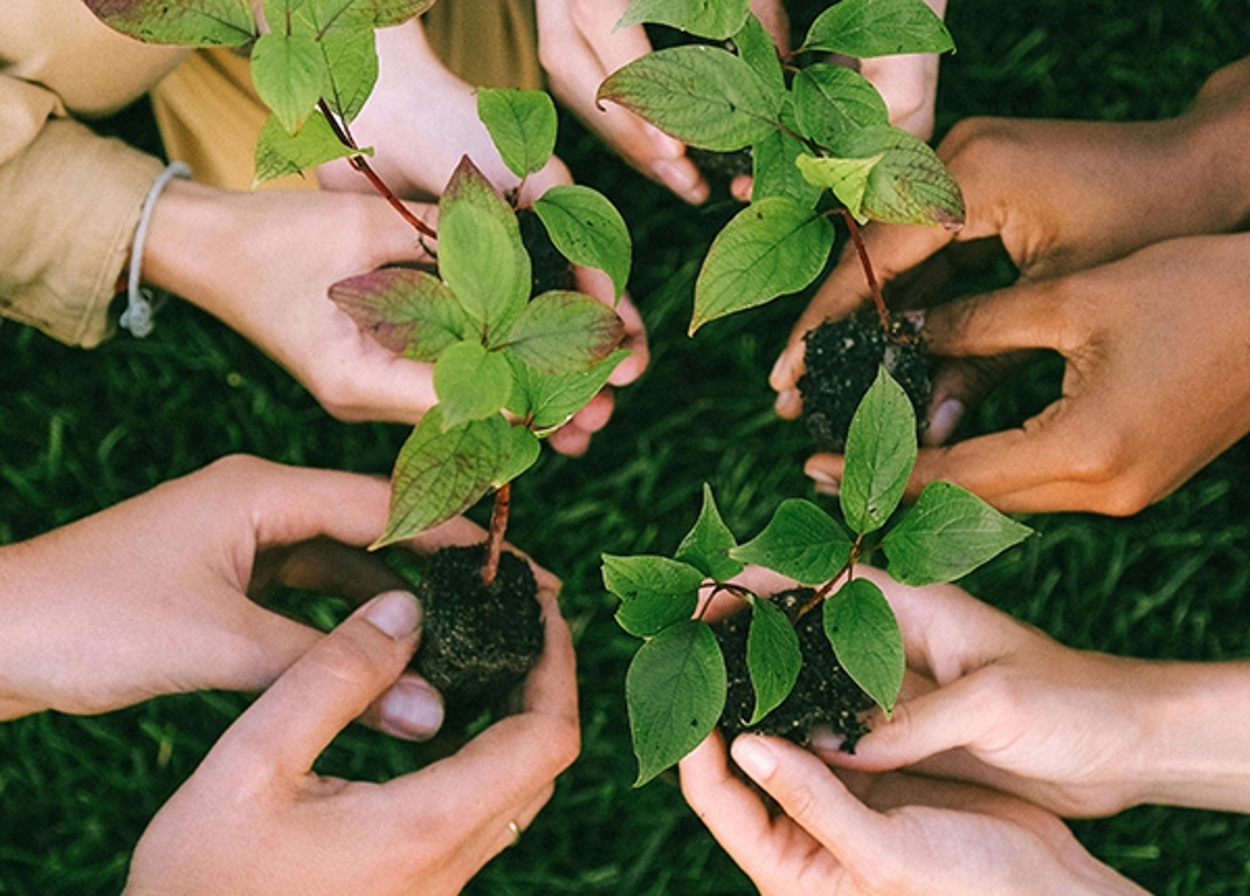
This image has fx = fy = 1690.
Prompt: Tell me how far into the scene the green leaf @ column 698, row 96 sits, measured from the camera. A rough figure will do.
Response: 45 centimetres

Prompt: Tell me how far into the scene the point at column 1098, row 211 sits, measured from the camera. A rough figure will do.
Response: 62 centimetres

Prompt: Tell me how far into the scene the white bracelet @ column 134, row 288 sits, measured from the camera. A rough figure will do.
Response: 62 centimetres

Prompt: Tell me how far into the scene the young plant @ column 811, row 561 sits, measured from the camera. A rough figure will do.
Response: 46 centimetres

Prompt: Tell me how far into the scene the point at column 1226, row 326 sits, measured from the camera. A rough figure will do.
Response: 58 centimetres

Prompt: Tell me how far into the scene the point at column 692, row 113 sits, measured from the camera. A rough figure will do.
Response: 45 centimetres

